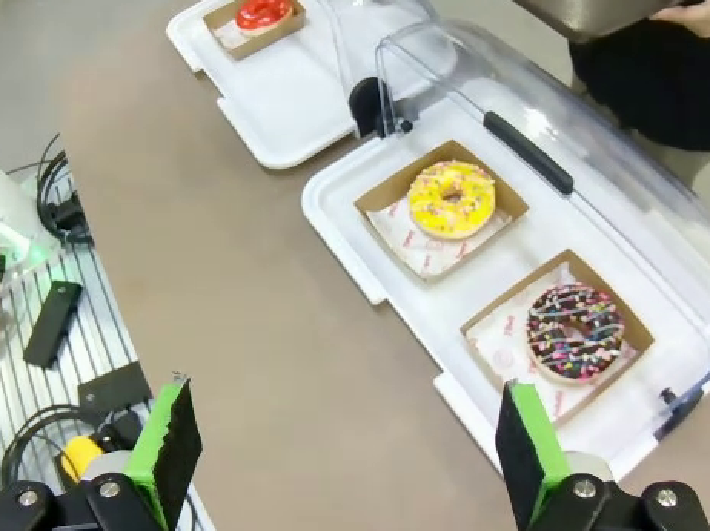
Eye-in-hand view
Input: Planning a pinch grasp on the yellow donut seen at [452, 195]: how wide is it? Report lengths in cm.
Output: It measures about 9.1 centimeters.
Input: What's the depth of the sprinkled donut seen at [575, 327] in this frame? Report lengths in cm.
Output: About 46.9 centimeters from the camera.
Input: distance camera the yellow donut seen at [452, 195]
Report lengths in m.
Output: 0.586 meters from the camera.
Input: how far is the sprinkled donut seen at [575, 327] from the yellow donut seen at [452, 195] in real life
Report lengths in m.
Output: Approximately 0.195 meters.
